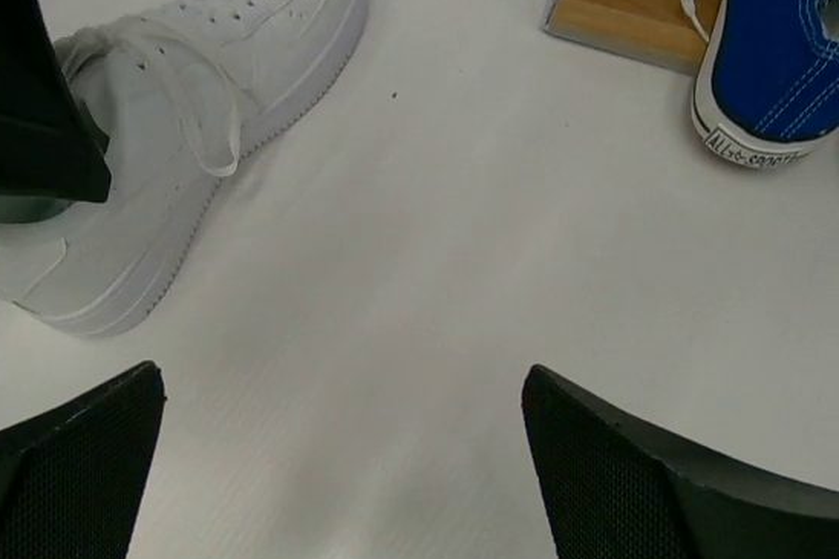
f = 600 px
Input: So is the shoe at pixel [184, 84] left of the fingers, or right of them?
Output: left
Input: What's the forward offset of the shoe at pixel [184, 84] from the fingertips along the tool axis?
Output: Roughly 6.6 in.
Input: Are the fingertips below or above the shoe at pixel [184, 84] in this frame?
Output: Below.
